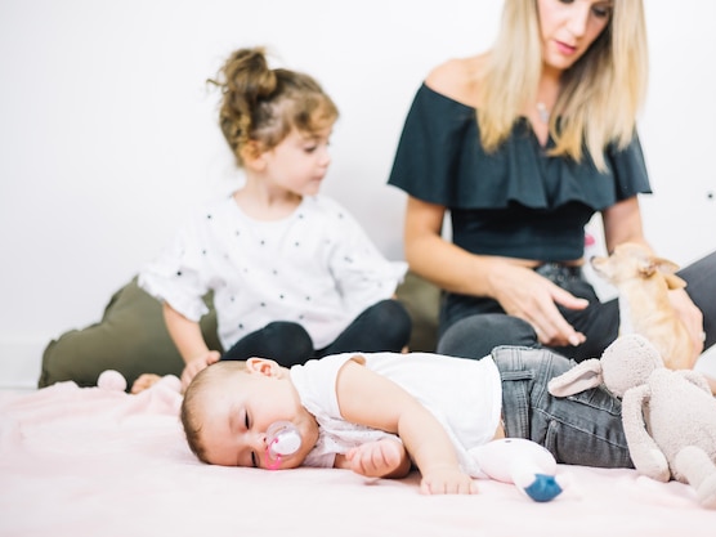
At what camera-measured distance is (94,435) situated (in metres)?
1.34

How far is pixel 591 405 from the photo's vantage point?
3.72 ft

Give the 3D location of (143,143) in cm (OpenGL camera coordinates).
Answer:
(-55, 32, -223)

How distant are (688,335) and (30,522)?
1.01 m

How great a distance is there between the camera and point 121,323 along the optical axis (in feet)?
6.51

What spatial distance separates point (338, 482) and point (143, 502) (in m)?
0.23

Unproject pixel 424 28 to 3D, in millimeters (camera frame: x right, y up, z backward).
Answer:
(164, 593, -2156)

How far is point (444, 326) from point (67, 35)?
125 cm

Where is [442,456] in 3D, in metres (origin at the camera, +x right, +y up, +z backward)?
(0.10, -0.22, -1.00)

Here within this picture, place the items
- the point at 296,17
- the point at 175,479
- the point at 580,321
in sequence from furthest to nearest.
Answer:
the point at 296,17 > the point at 580,321 > the point at 175,479

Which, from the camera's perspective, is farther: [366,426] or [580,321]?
[580,321]

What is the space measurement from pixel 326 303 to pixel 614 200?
2.03 feet

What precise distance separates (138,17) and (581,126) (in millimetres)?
1165

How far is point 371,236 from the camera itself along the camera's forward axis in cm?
222

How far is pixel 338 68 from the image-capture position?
2175 mm

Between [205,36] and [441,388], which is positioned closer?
[441,388]

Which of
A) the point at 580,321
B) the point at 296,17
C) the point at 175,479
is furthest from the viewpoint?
the point at 296,17

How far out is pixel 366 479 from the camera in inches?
42.3

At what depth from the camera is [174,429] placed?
1.42 m

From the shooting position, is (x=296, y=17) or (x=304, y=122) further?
(x=296, y=17)

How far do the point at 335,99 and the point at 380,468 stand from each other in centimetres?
133

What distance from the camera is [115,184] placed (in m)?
2.24

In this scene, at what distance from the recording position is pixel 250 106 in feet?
5.86
